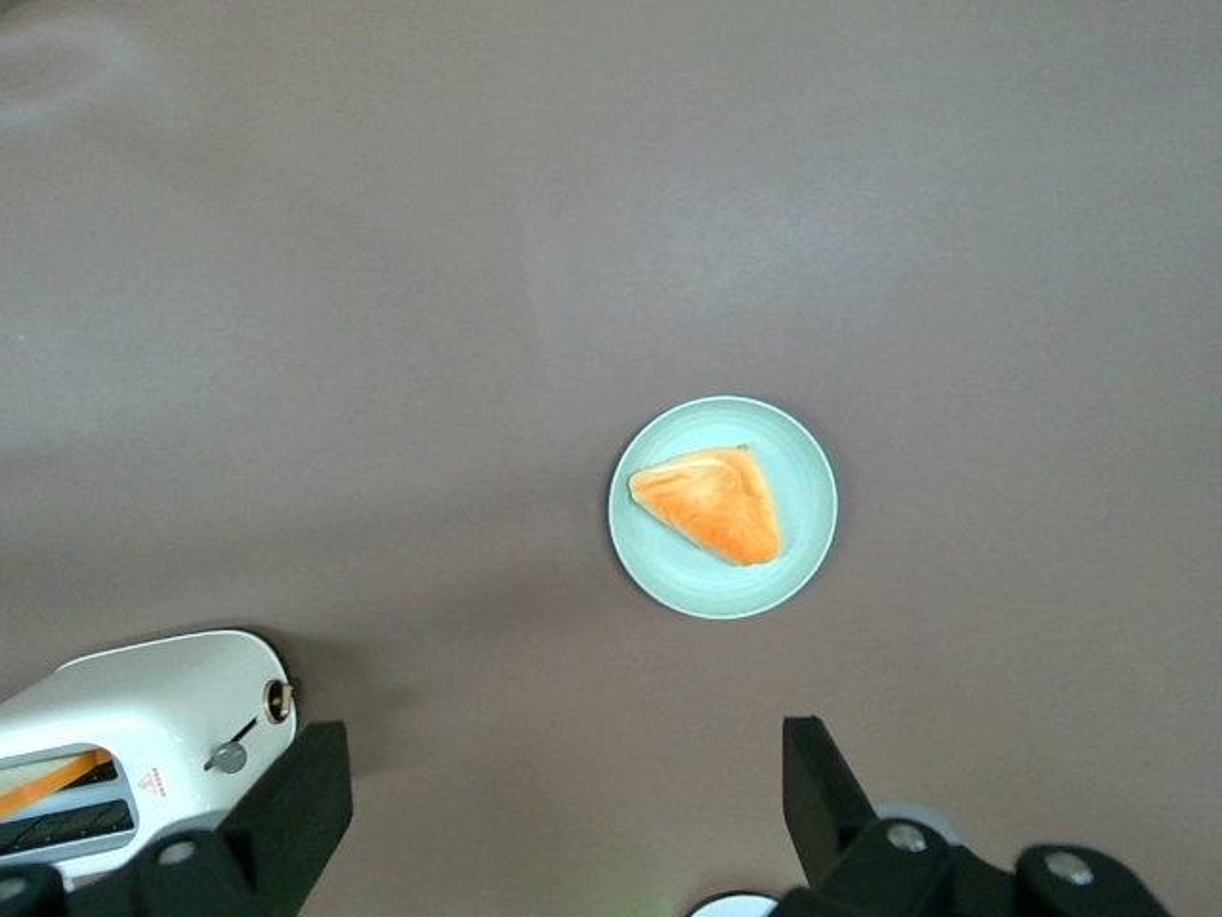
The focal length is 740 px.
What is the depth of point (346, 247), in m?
0.64
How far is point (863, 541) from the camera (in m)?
0.67
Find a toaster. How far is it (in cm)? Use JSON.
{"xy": [142, 740], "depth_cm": 52.9}
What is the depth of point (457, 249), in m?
0.64
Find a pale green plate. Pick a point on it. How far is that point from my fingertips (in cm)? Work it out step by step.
Where the fingertips would meet: at (573, 713), depth ≈ 15.5 cm
Pale green plate: at (680, 574), depth ≈ 67.2 cm
Ahead = object depth − fingertip depth = 67.2 − 15.5 = 51.7 cm
Right of the fingertips ≈ 6.5 cm
Down from the fingertips ≈ 5.0 cm
Total distance = √(ahead² + right² + down²) = √(51.7² + 6.5² + 5.0²) = 52.3 cm
